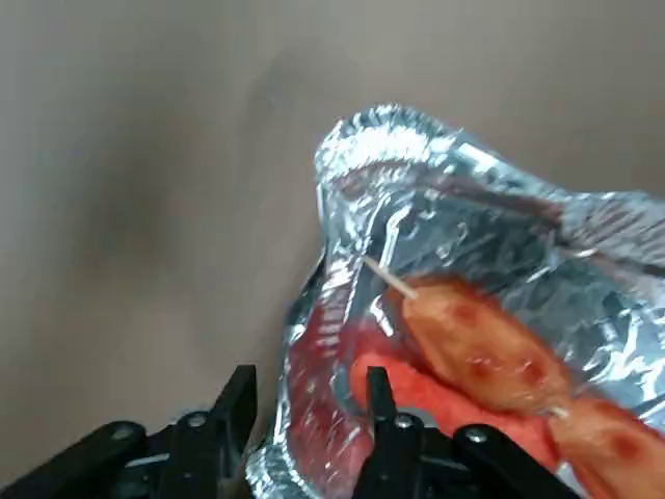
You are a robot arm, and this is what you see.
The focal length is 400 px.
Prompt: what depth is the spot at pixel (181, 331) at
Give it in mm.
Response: 185 millimeters from the camera.

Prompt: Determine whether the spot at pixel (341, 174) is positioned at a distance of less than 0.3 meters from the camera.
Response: Yes.

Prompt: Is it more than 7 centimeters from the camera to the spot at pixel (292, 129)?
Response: Yes.

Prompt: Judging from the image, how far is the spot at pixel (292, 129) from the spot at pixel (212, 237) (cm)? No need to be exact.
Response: I'd say 6 centimeters.

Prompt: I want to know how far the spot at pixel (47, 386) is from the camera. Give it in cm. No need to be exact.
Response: It's 19 centimeters away.

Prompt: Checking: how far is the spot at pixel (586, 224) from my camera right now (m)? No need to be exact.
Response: Approximately 0.15 meters.

